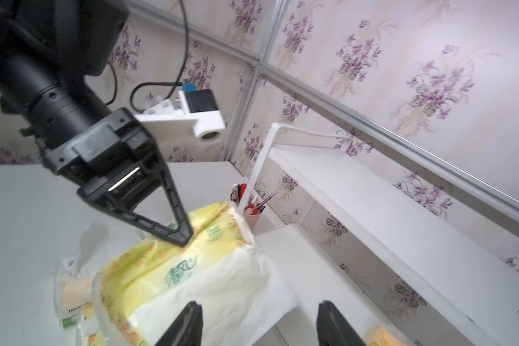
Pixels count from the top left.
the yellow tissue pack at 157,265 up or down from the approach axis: down
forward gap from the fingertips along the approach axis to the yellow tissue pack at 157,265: 2.7 inches
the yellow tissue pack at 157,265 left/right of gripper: left
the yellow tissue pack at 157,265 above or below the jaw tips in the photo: above
